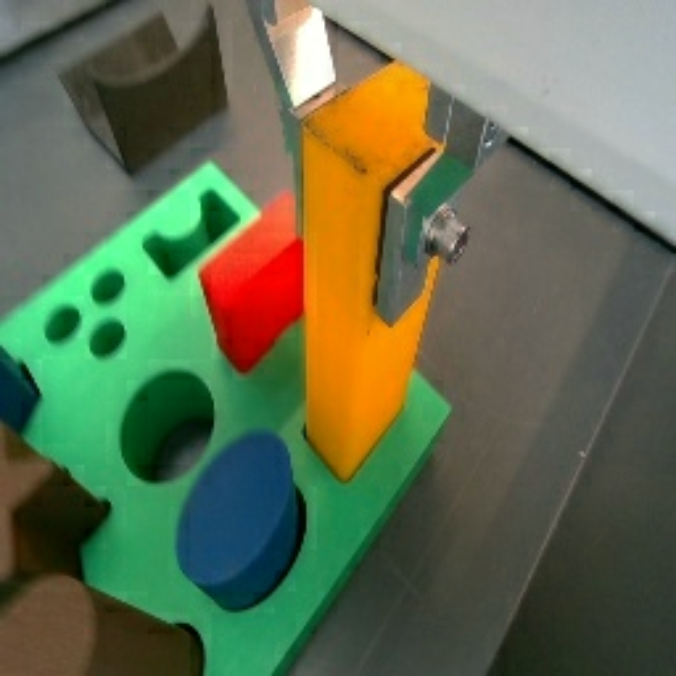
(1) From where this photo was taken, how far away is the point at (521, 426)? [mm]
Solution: approx. 290 mm
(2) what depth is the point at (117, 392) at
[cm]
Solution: approx. 24.1 cm
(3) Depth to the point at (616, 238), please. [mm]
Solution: approx. 365 mm
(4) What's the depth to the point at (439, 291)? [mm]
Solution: approx. 338 mm
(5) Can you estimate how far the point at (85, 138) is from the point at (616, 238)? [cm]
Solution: approx. 51.1 cm
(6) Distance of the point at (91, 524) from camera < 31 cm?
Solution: yes
